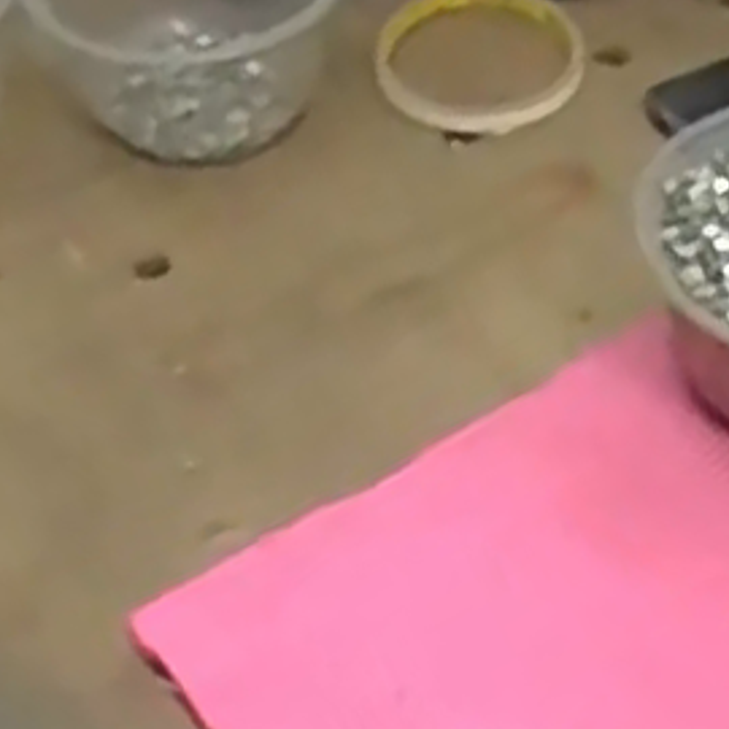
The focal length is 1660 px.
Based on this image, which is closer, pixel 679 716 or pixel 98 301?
pixel 679 716

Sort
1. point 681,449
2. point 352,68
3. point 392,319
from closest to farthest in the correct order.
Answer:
point 681,449
point 392,319
point 352,68

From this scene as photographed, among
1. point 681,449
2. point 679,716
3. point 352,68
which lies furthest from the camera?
point 352,68

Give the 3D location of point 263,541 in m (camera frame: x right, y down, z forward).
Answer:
(-0.029, 0.050, 0.480)

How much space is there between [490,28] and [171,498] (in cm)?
26.2

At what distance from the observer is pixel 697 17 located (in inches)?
26.16

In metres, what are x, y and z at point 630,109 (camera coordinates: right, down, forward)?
(0.101, -0.097, 0.624)

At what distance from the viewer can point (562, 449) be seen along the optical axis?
1.646 ft

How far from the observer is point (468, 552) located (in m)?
0.477

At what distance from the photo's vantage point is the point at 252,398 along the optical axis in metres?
0.541

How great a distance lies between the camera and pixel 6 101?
0.676 meters

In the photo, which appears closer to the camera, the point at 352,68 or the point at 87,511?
the point at 87,511

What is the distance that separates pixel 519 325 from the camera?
1.811 feet

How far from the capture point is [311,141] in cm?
62.0

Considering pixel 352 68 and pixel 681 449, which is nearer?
pixel 681 449

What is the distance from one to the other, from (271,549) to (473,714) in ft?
0.257

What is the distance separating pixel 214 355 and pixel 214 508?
7.1 centimetres

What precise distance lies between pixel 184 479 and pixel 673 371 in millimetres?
154

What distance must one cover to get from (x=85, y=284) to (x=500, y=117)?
172 mm

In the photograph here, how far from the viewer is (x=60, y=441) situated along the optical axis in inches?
20.70

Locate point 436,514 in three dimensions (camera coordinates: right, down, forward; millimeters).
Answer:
(21, 44, 488)

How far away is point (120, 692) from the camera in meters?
0.466

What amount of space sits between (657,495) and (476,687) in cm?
8.5
